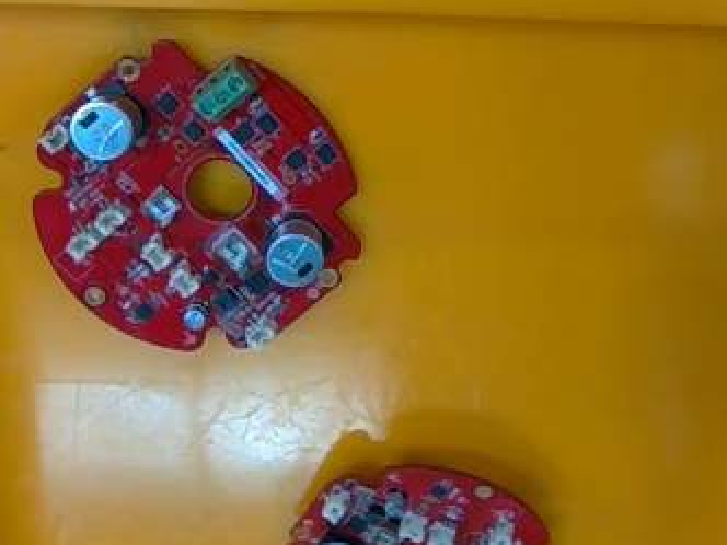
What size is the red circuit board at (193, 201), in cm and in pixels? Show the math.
True span ≈ 9.1 cm
Endpoints: (84, 92), (304, 312)
Span in pixels = sqrt((304 - 84)^2 + (312 - 92)^2) = 311 px
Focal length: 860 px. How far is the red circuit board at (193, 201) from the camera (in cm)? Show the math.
Distance from the camera = focal length * true span / span in pixels = 860 * 9.1 / 311 = 25.2 cm
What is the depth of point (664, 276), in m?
0.282
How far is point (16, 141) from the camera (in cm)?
25.6
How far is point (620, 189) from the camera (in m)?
0.270
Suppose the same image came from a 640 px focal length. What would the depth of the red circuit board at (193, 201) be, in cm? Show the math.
Distance from the camera = focal length * true span / span in pixels = 640 * 9.1 / 311 = 18.7 cm
